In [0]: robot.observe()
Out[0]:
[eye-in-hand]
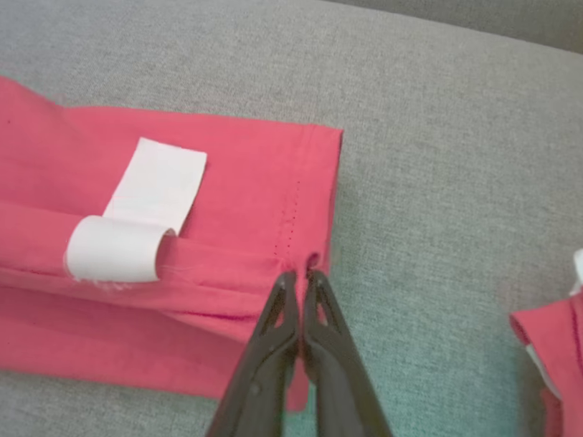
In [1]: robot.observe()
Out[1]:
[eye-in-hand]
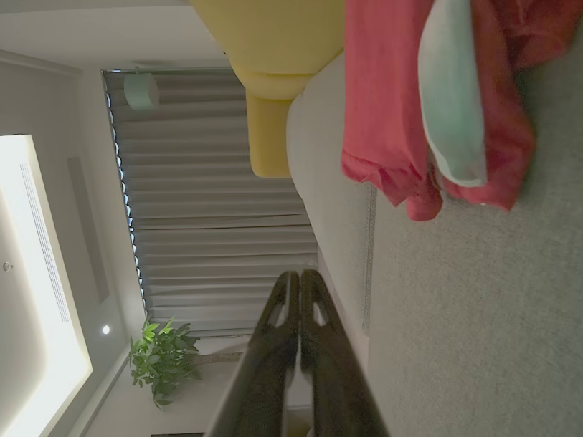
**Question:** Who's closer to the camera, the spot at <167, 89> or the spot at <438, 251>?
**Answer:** the spot at <438, 251>

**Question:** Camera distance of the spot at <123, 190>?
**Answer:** 362.8 cm

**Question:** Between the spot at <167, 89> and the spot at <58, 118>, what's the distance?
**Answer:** 96.9 cm

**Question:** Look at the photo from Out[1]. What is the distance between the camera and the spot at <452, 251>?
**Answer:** 20.5 cm

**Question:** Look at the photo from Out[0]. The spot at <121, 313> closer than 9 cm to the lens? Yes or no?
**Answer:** no

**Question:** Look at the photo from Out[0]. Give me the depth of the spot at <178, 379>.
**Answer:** 12.0 cm

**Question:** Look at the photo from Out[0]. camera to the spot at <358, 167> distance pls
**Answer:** 16.5 cm

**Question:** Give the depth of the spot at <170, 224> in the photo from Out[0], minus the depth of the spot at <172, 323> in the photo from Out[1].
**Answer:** -351.7 cm

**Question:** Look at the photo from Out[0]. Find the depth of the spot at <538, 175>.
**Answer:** 16.8 cm

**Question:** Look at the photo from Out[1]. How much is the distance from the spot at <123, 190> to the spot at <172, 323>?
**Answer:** 145.7 cm

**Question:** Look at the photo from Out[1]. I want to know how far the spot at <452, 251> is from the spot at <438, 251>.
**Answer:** 1.8 cm

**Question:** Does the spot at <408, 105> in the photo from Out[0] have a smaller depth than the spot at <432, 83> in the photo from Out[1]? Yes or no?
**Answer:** no

